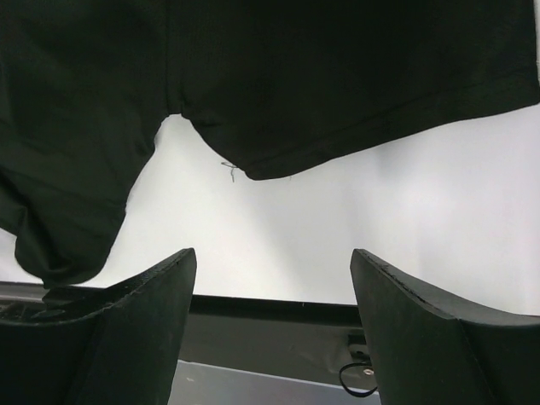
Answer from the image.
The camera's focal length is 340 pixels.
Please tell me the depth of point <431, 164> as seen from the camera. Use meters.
0.193 m
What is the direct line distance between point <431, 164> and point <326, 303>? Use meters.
0.164 m
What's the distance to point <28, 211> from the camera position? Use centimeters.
32.3 cm
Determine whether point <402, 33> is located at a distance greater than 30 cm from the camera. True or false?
false
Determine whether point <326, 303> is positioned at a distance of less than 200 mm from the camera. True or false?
false
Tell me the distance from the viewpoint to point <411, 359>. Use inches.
3.3 in
